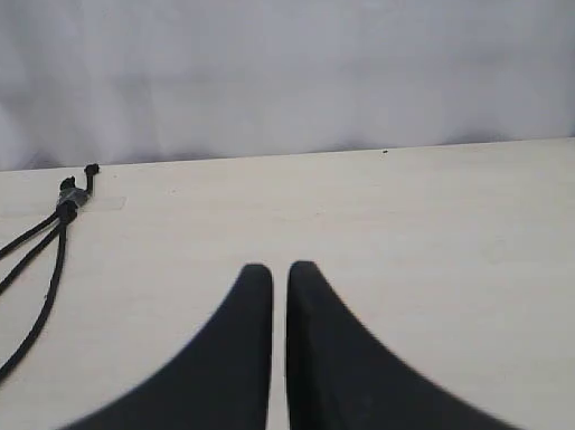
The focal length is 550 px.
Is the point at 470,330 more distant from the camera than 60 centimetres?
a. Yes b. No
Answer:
b
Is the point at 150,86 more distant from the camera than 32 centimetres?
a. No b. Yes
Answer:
b
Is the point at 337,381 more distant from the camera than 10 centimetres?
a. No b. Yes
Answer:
a
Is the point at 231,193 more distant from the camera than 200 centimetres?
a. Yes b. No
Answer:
b
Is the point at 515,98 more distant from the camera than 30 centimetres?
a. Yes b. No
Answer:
a
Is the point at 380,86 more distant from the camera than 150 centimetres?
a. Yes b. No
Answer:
b
